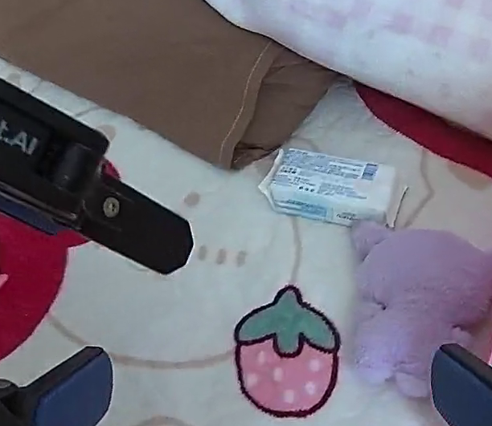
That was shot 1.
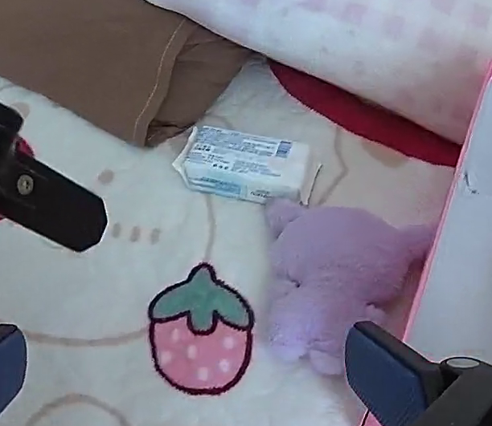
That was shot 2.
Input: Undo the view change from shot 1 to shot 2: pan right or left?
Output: left
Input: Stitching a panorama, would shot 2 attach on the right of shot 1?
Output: yes
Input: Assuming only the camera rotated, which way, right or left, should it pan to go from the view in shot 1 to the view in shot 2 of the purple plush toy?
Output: right
